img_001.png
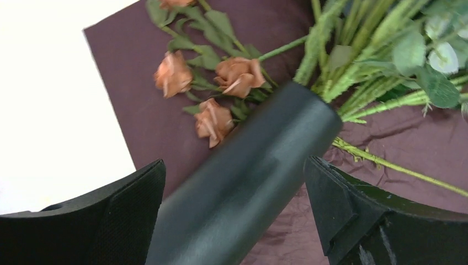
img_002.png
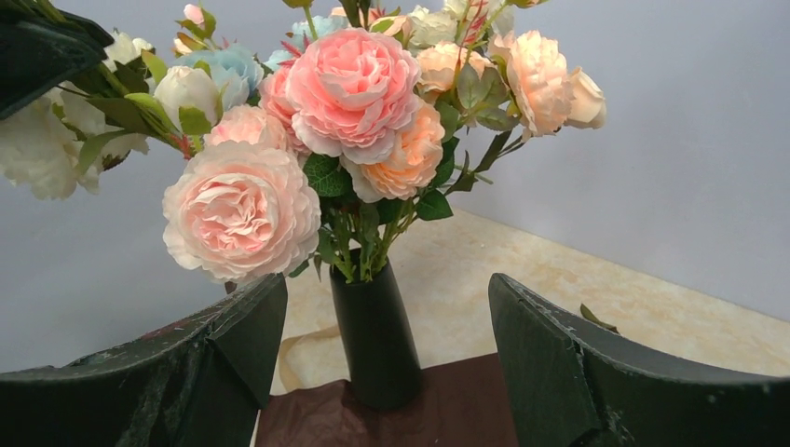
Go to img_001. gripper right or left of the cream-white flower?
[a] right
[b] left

[b]

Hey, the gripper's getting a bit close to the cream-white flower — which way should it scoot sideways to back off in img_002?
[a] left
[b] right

[b]

